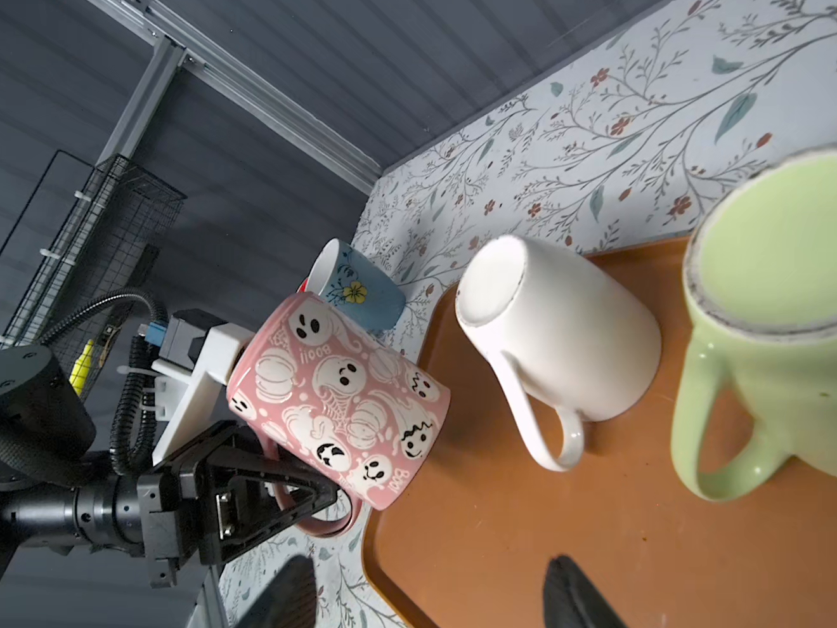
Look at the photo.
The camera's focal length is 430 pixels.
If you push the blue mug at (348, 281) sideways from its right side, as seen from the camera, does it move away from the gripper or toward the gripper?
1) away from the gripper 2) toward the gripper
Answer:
1
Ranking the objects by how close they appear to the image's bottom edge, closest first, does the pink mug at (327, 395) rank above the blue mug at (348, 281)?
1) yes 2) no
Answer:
1
